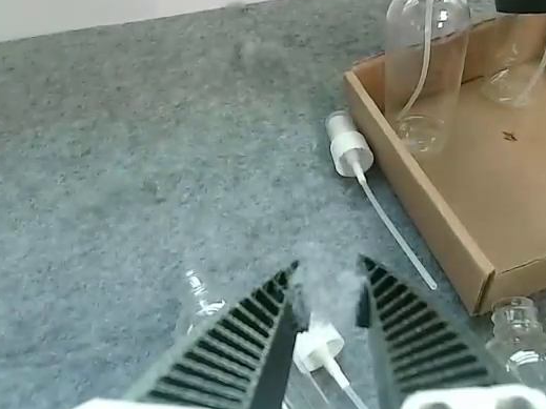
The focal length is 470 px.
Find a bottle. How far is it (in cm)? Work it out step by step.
Position in the image: (427, 28)
Opposite edges: (385, 51), (465, 51)
Span in the image = 465 - 385 = 80 px
Physical span ~ 4.0 cm
Distance = focal length * physical span / span in the image = 470 * 4.0 / 80 = 23.5 cm
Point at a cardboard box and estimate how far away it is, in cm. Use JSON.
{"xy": [523, 211], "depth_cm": 25.8}
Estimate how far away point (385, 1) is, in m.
0.39
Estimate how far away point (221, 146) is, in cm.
31.2
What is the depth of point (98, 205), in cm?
29.2
